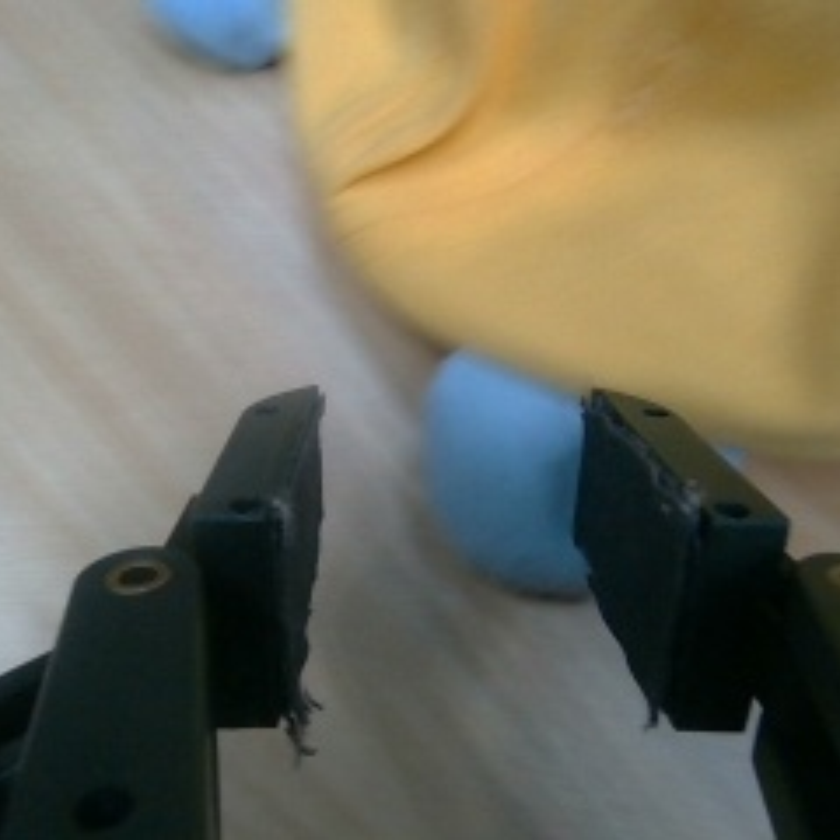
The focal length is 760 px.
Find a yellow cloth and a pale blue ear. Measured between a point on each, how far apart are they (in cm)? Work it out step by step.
Yellow cloth: pixel (750, 208), depth ≈ 10.1 cm
Pale blue ear: pixel (225, 43), depth ≈ 15.3 cm
Difference in the image plane ≈ 9.4 cm
Depth difference = 15.3 - 10.1 = 5.2 cm
Distance = sqrt(difference in the image plane^2 + depth difference^2) = sqrt(9.4^2 + 5.2^2) = 10.7 cm
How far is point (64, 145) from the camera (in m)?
0.149
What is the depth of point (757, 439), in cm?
10.6
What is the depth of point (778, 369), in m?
0.100
